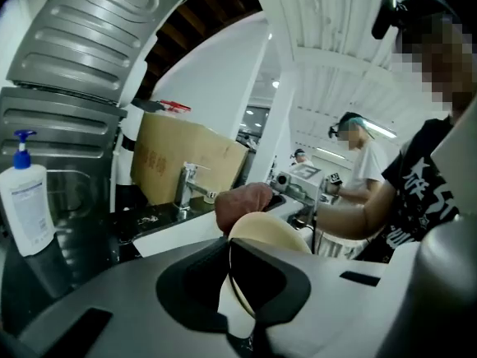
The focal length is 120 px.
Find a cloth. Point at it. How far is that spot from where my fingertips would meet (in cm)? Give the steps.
Where the fingertips would meet: pixel (235, 236), depth ≈ 11.0 cm
Cloth: pixel (239, 202), depth ≈ 15.7 cm
Ahead = object depth - fingertip depth = 15.7 - 11.0 = 4.7 cm
Right of the fingertips ≈ 0.8 cm
Down from the fingertips ≈ -2.5 cm
Straight-line distance = √(ahead² + right² + down²) = √(4.7² + 0.8² + (-2.5)²) = 5.4 cm
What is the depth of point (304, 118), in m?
3.175
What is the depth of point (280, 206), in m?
0.191
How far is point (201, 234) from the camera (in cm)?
35.2
